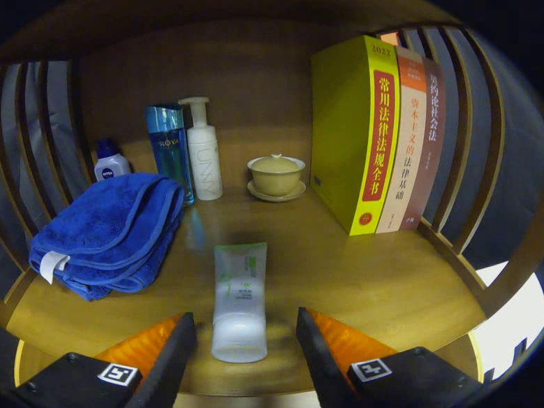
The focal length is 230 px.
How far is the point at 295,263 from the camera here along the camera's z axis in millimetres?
231

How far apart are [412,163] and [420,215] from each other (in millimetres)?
92

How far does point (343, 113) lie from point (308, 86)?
0.120m

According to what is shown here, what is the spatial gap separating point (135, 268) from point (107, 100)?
33.7 centimetres

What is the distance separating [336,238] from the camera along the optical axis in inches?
10.58

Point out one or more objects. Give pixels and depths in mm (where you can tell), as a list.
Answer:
- saucer [276,197]: 343 mm
- white squeeze tube [240,301]
- folded blue towel [111,230]: 190 mm
- wooden countertop [365,280]: 204 mm
- small white-and-blue bottle [111,162]: 316 mm
- white pump bottle [202,151]: 323 mm

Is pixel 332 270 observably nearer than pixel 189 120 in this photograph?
Yes

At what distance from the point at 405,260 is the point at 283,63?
352 millimetres

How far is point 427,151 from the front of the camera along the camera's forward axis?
8.41 inches

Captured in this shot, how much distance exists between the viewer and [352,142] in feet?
0.785

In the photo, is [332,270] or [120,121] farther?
[120,121]

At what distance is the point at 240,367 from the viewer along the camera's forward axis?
4.74 inches

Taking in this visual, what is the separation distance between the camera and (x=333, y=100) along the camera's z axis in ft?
0.845

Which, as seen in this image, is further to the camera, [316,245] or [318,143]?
[318,143]

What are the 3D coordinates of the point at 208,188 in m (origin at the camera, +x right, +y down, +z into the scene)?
(-0.101, -0.030, 0.355)

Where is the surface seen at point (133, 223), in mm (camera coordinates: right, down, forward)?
(-145, 20, 208)

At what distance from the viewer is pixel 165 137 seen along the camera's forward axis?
295mm

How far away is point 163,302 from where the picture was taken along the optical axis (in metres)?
0.172
